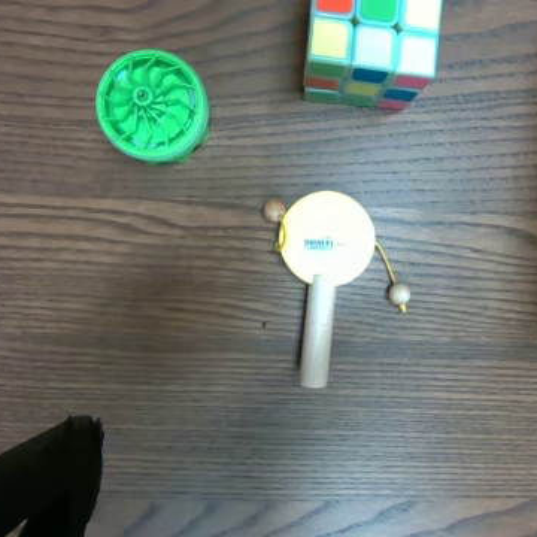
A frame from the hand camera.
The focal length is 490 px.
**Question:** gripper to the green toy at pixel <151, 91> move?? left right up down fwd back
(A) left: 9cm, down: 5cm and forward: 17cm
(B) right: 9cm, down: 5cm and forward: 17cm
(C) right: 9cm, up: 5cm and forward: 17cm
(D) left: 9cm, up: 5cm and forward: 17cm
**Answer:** D

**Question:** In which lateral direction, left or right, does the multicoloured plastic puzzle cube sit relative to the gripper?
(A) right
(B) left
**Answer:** A

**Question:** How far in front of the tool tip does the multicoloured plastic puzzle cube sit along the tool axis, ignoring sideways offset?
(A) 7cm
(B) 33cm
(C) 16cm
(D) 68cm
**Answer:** C

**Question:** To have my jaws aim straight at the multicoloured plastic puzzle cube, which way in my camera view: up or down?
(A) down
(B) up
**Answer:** B

